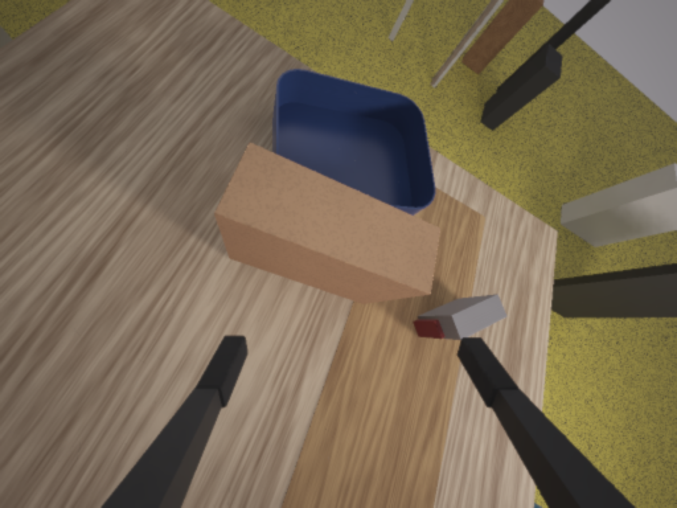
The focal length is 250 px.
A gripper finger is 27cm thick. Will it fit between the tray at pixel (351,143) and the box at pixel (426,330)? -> no
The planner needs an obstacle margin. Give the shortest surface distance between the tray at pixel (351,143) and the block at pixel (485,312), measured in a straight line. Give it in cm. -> 17
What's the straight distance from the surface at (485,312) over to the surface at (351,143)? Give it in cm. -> 38
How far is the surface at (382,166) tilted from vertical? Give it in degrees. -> 90
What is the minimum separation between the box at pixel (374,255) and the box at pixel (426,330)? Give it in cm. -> 10
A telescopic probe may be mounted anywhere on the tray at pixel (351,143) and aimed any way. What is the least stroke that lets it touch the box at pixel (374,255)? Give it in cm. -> 2
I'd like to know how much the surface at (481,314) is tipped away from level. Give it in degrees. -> 0
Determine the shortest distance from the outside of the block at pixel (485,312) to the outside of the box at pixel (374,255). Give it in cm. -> 11
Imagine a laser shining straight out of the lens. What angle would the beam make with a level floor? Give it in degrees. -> 67
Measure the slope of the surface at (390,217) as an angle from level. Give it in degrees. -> 0
